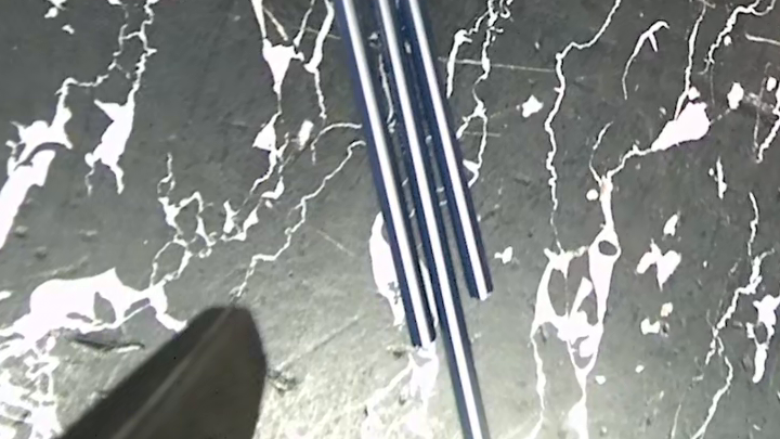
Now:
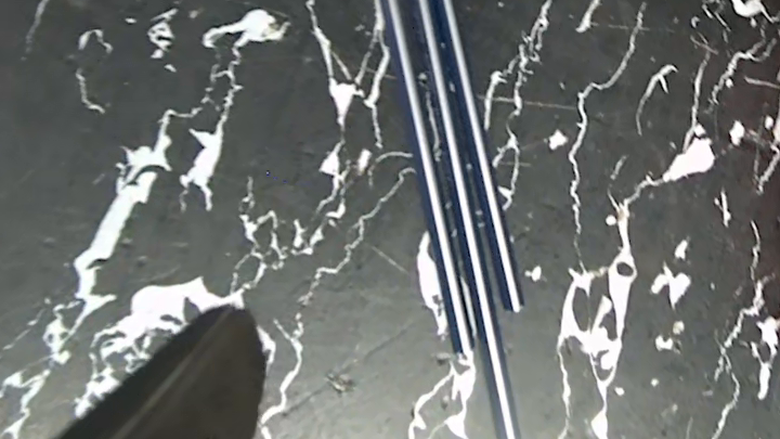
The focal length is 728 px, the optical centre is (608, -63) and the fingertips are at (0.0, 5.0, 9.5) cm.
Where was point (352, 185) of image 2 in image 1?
[292, 162]
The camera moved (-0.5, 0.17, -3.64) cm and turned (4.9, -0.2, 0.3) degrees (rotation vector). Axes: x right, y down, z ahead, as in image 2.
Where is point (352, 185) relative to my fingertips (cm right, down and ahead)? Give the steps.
In image 1: (292, 162)
Lens distortion: small
Without the rotation = (292, 162) rotated by (-4.9, 0.2, -0.3) degrees = (287, 234)
Disparity in x = 287 - 352 = -65 px
Pixels from centre = 287 - 608 = -321 px
Depth = (focal length * move right - pixels from centre * move ahead) / disparity = (728 * (-0.5) - (-321) * (-3.64)) / (-65) = (-364 - 1168.44) / (-65) = -1532.44 / (-65) = 23.6 cm
Right of the camera ~ -8.3 cm
Down from the camera ~ 7.5 cm
From the fingertips = (right, down, depth) - fingertips = (-8.3, 7.5, 23.6) - (0.0, 5.0, 9.5) = (-8.3, 2.5, 14.1) cm
Between the fingers? no
